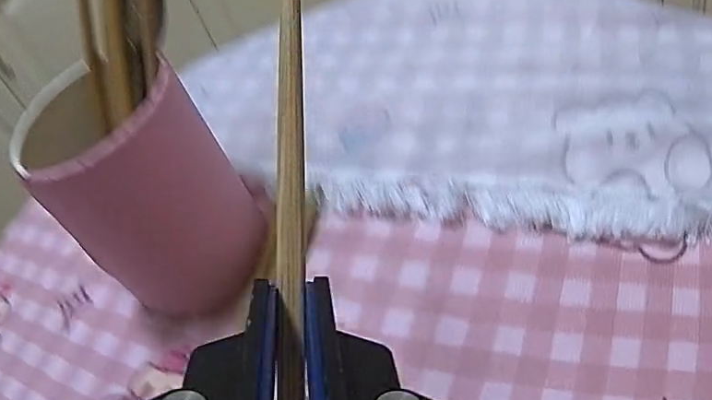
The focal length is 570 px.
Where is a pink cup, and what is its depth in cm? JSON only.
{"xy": [149, 198], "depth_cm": 22.5}
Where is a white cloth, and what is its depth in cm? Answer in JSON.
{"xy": [580, 111], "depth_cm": 26.6}
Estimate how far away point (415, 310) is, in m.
0.235
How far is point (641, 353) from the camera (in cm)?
18.0
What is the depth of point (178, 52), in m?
1.254
